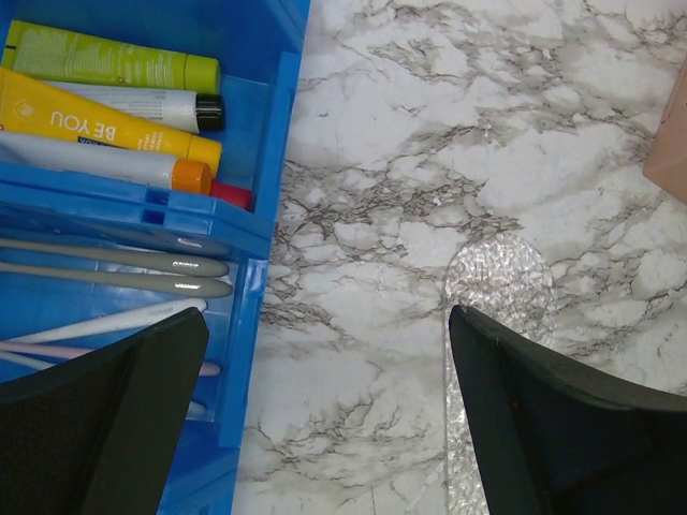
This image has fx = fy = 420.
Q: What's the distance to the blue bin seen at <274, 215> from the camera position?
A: 29.3 centimeters
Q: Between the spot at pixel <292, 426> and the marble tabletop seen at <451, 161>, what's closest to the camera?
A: The spot at pixel <292, 426>
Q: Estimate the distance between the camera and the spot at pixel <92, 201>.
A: 21.5 centimeters
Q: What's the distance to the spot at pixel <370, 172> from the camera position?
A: 37.2 centimeters
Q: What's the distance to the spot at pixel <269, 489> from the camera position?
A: 33.0 centimeters
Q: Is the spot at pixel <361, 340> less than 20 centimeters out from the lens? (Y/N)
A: N
